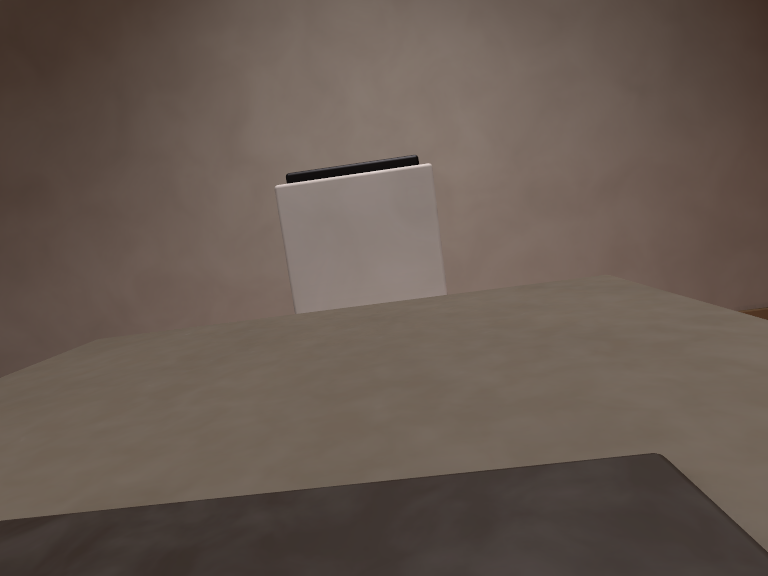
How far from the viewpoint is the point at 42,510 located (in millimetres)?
348

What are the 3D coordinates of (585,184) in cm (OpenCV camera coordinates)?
(110.9, -57.0, 268.2)

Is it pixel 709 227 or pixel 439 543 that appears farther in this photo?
pixel 709 227

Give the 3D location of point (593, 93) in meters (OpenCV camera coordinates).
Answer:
(1.124, -1.043, 2.613)

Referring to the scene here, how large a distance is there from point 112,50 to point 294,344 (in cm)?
274.9

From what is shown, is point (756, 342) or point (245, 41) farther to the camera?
point (245, 41)

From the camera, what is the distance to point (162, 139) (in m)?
2.749

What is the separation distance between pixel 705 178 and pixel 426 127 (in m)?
1.542

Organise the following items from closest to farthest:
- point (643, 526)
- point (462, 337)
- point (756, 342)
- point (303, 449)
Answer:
point (643, 526)
point (303, 449)
point (756, 342)
point (462, 337)

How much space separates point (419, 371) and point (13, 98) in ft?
10.781

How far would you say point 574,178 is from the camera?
8.793 feet

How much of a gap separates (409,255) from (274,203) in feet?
4.666

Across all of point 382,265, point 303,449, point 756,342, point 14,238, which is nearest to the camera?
point 303,449

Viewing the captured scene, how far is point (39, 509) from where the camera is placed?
350mm

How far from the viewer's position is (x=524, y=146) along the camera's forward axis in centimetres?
266.8

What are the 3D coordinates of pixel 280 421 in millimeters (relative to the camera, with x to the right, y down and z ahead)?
(-96, 124, 453)

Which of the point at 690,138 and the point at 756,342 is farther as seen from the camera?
the point at 690,138

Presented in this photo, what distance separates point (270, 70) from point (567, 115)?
163.5 cm

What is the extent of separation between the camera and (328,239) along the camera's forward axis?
1.602 m

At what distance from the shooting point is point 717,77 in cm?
257.4

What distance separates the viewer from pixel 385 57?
263.3 centimetres

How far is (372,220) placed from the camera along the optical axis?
1.586 metres

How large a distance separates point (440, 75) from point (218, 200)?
4.652 feet
